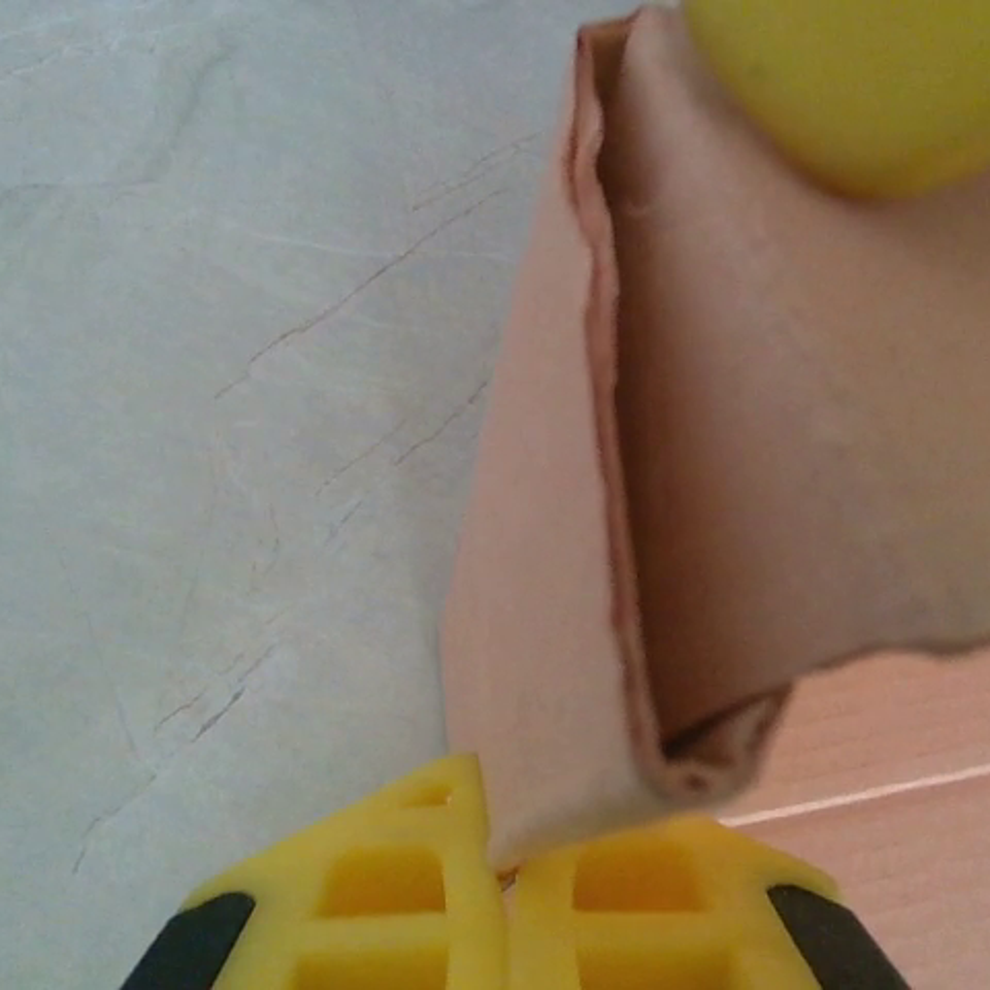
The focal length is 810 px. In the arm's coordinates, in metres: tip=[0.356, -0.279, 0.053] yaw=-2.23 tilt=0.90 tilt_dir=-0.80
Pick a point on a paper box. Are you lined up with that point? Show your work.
Paper box: at (842, 413)
Going straight down, the gripper lands at: (506, 804)
Gap right in the image ≈ 0.012 m
Gap up in the image ≈ 0.020 m
Image right, in the arm's axes = (cos(yaw), sin(yaw)) = (cos(-2.23), sin(-2.23)) = (-0.612, -0.790)
Image up, in the arm's axes = (-sin(yaw), cos(yaw)) = (0.790, -0.612)
Move = gap right * image right + gap up * image up = 0.012 * (-0.612, -0.790) + 0.020 * (0.790, -0.612) = (0.008, -0.022) m
New position = tip + move = (0.356, -0.279) + (0.008, -0.022) = (0.364, -0.301) m
Length of the move = sqrt(0.008^2 + (-0.022)^2) = 0.023 m
Lined up (within 0.02 m)? 0.023 >= 0.02, so no
